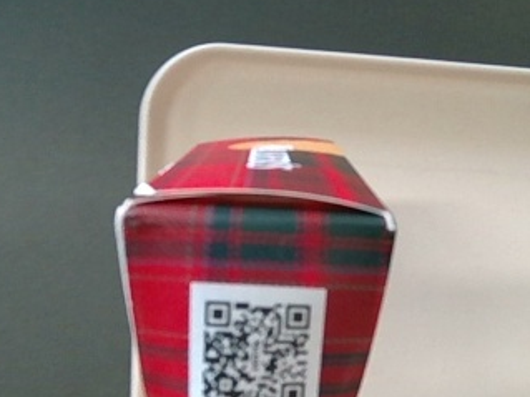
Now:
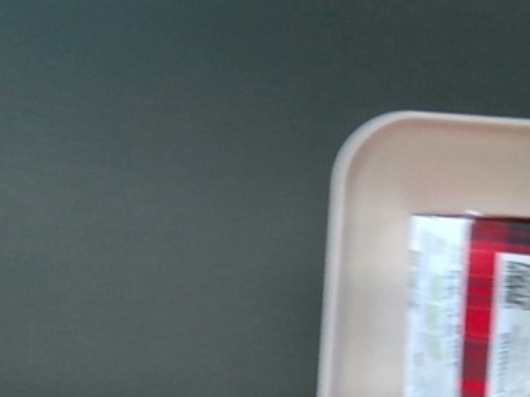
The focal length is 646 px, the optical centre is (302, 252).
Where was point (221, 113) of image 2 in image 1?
[25, 65]
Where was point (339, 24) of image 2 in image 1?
out of view
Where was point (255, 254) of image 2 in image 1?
[68, 212]
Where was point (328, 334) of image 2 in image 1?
hidden
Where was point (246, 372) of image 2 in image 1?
[65, 336]
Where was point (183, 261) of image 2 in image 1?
out of view
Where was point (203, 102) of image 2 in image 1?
[5, 53]
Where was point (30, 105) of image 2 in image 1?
out of view
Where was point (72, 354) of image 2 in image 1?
out of view
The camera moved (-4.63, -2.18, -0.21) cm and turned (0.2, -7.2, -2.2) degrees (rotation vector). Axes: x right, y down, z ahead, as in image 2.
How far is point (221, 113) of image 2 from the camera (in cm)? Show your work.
Same point in image 1: (25, 65)
Lens distortion: small
With the camera's turn undone = (25, 65) rotated by (-0.2, 7.2, 2.2) degrees = (124, 67)
Shift in x = 124 - 221 = -97 px
Pixels from centre = 124 - 302 = -178 px
Depth = (focal length · move right - pixels from centre · move ahead) / shift = (646 · (-4.63) - (-178) · (-0.21)) / (-97) = (-2990.98 - 37.38) / (-97) = -3028.36 / (-97) = 31.2 cm
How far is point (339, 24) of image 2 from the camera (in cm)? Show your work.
Same point in image 1: out of view, so can't triangulate
Depth by eye ≈ 30.3 cm
